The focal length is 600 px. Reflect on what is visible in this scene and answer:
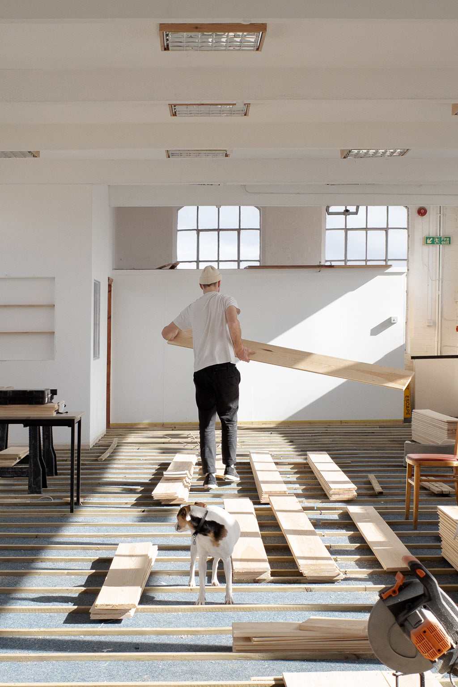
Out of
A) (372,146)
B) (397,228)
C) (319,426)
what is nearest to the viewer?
(372,146)

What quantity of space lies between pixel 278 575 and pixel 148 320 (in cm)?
658

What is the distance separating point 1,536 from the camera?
164 inches

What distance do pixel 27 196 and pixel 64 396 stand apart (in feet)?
8.42

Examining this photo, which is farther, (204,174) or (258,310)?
(258,310)

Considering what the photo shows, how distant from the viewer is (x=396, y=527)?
14.2 ft

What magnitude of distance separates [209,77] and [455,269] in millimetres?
7269

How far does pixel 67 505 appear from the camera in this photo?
194 inches

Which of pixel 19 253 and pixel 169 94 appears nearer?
pixel 169 94

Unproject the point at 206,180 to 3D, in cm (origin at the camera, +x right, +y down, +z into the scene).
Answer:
(-29, -216, 793)

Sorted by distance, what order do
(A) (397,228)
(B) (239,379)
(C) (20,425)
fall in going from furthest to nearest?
(A) (397,228) → (C) (20,425) → (B) (239,379)

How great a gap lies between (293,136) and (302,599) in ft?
15.8

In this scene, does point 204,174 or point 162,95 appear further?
point 204,174

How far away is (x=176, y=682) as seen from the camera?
227cm

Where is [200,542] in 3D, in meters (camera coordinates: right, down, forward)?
(-0.14, 0.97, 2.94)

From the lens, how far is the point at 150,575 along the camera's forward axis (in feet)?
11.2

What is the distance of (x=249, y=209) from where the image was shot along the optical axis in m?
11.9

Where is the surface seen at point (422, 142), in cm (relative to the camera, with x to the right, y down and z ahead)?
(205, -213, 636)

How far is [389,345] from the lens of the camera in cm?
978

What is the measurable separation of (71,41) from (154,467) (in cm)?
400

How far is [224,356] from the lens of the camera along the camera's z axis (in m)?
4.97

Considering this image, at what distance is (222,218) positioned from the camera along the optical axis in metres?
12.0

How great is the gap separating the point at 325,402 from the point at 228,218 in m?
4.38
